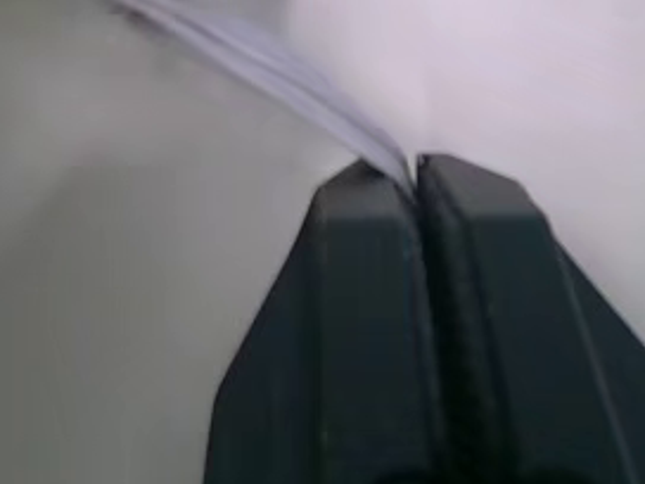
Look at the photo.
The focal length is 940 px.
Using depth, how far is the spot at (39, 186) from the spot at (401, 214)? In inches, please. 1.6 inches
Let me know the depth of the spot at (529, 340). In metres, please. Somewhere near 0.065 metres.
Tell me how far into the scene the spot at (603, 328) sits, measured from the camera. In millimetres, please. It's 68 millimetres away.
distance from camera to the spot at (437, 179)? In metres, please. The camera is 0.083 metres from the spot at (437, 179).
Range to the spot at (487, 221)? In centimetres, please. The camera is 7.4 centimetres from the spot at (487, 221).
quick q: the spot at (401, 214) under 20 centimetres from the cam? Yes
